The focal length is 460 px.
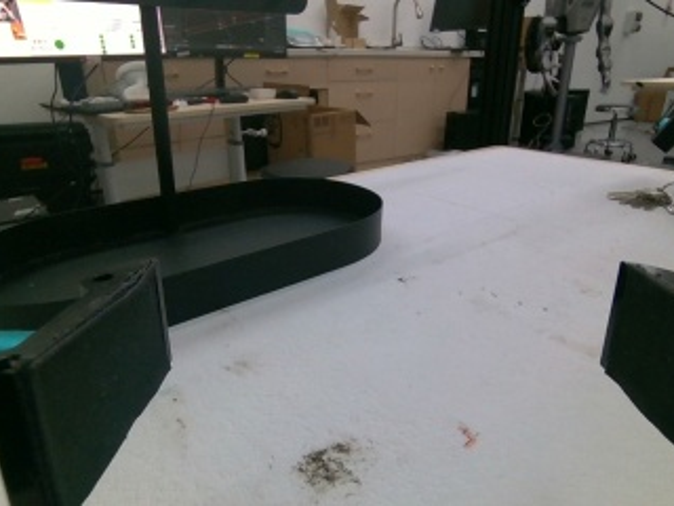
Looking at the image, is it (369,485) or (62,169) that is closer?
(369,485)

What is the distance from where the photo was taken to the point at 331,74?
2.81 metres

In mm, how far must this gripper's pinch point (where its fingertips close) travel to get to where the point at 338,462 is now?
88

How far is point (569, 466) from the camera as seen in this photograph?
0.538 ft

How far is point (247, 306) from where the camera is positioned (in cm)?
27.2

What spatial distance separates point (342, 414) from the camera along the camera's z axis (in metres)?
0.19

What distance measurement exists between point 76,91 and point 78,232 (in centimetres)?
149.7

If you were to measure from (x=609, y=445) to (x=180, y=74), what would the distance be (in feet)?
7.72

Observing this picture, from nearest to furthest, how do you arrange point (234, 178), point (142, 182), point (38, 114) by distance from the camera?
1. point (142, 182)
2. point (234, 178)
3. point (38, 114)

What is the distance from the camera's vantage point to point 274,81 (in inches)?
103.07

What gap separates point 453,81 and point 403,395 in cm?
356.3

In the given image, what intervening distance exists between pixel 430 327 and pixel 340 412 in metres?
0.08

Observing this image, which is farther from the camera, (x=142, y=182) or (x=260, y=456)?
(x=142, y=182)

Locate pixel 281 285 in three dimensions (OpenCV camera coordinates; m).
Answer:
(-0.036, 0.021, 0.293)

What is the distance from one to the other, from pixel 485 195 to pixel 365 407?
35.8 centimetres

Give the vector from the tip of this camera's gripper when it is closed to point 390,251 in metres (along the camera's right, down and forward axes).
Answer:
(0.031, -0.008, 0.234)

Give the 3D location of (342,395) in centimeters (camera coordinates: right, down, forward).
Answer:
(0.2, 6.2, 20.0)

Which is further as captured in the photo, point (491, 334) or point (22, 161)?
point (22, 161)

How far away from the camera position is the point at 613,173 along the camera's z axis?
1.900 feet

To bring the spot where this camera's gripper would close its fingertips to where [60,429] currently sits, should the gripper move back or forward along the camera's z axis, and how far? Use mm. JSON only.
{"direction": "back", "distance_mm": 54}

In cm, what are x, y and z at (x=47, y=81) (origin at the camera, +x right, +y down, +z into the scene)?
(-155.1, -92.0, 243.7)

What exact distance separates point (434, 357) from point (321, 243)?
11.3 cm

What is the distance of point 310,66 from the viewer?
8.915 feet

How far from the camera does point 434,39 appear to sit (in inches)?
133.95

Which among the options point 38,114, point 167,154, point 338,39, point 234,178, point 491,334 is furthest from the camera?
point 338,39

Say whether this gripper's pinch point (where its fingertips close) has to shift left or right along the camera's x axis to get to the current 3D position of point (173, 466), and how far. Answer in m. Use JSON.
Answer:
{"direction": "left", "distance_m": 0.069}

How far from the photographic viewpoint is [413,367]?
0.714 ft
